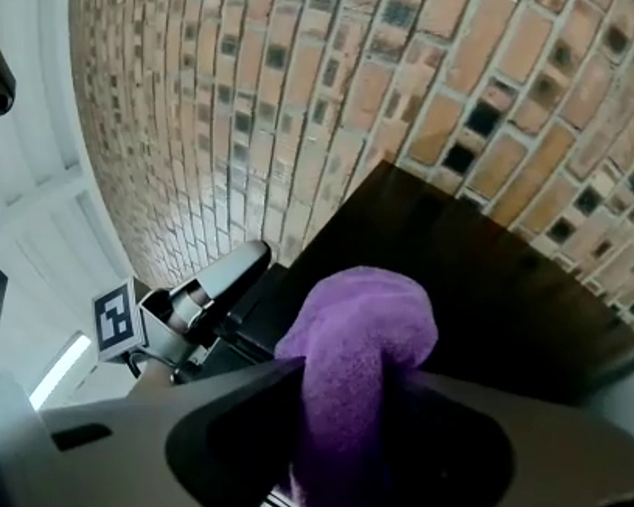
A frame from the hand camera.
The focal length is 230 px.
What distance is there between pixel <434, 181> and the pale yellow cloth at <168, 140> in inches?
Pale yellow cloth not found.
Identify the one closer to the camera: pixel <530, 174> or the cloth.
The cloth.
